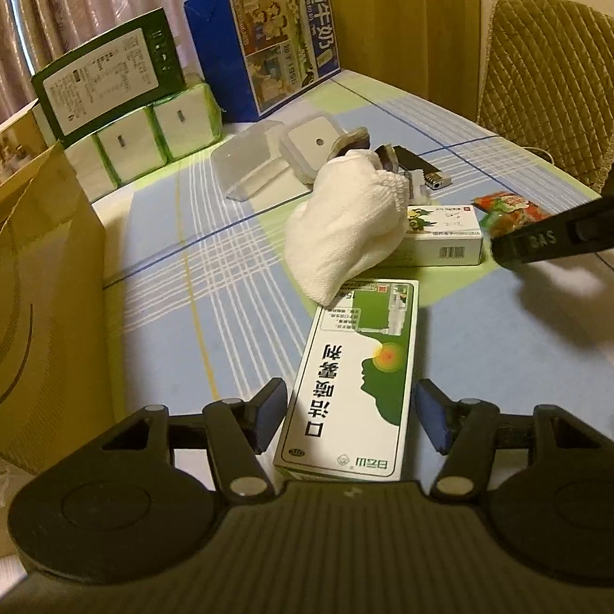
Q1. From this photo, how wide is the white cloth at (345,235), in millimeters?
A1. roughly 57 mm

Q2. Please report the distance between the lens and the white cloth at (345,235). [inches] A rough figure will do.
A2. roughly 7 in

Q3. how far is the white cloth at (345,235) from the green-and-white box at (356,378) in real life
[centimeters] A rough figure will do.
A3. roughly 7 cm

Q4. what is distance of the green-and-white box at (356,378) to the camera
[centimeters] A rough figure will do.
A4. roughly 16 cm

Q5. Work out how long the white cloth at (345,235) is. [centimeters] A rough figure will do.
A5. roughly 8 cm

